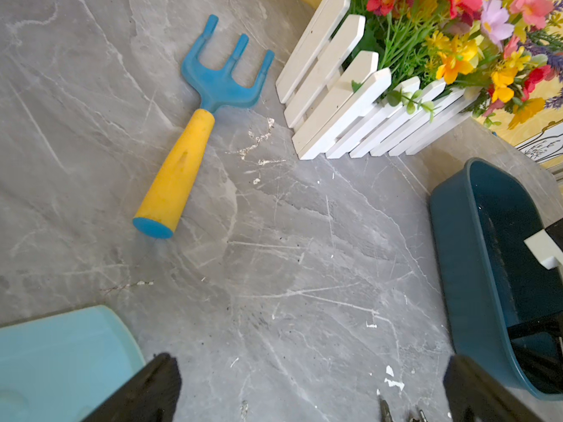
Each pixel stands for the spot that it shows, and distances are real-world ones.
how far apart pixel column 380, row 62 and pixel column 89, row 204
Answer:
23 centimetres
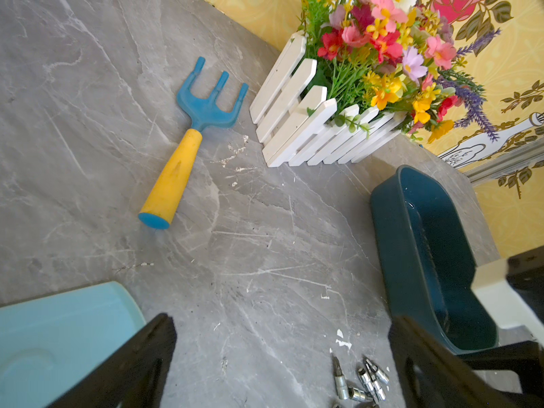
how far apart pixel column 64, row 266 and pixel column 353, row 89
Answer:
28 centimetres
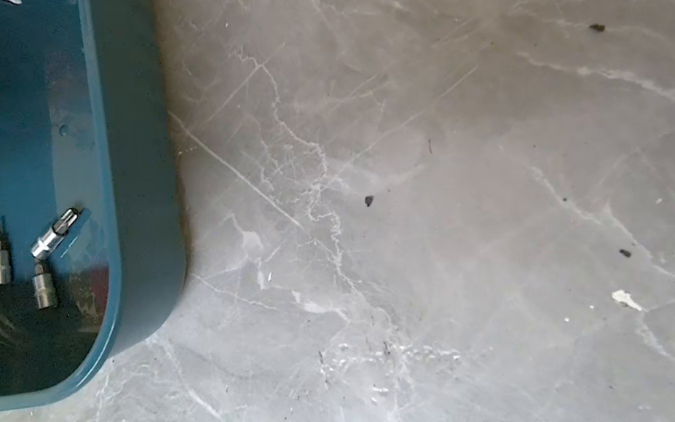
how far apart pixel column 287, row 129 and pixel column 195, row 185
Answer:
6 centimetres
